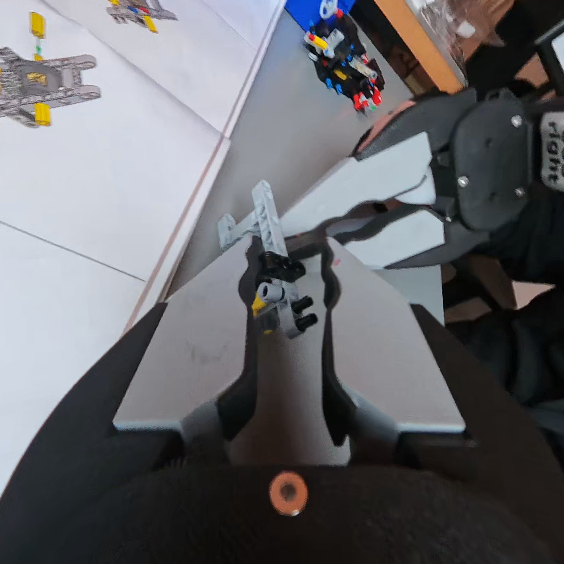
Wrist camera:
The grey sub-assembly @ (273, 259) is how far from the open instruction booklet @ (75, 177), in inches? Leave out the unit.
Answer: 3.7
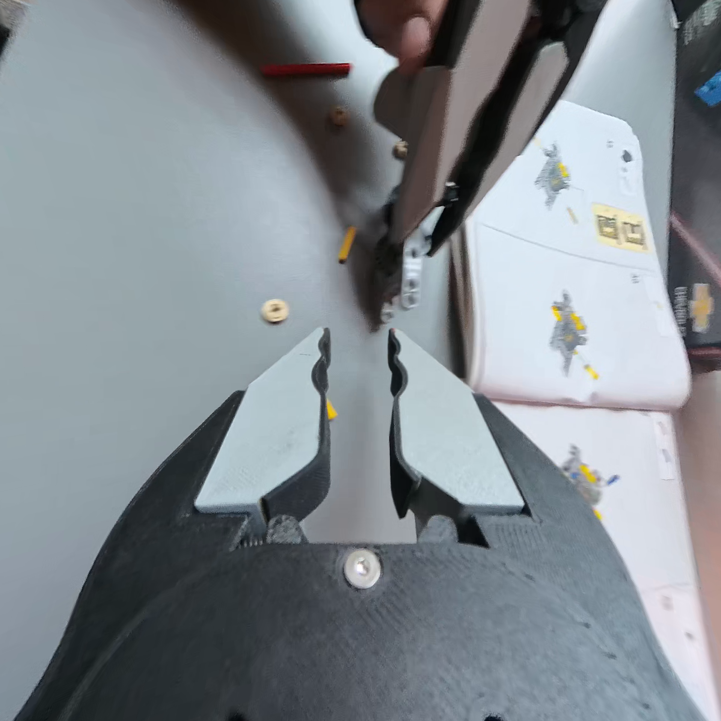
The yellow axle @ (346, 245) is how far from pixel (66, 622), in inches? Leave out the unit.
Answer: 8.9
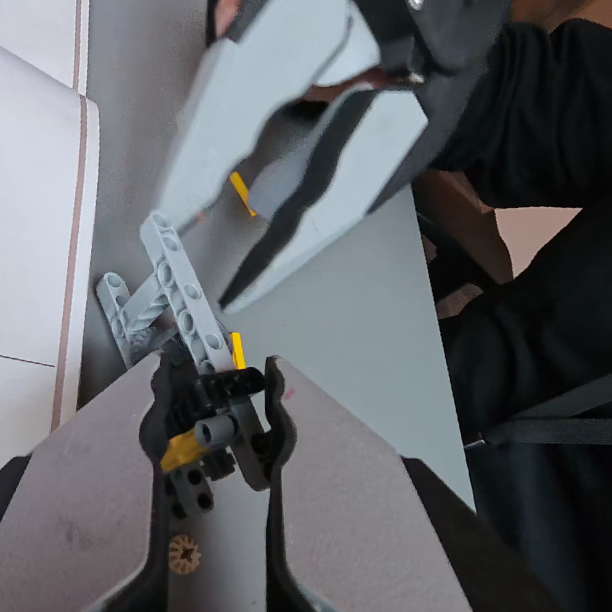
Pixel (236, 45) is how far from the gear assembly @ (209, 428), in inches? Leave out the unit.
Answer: 4.4
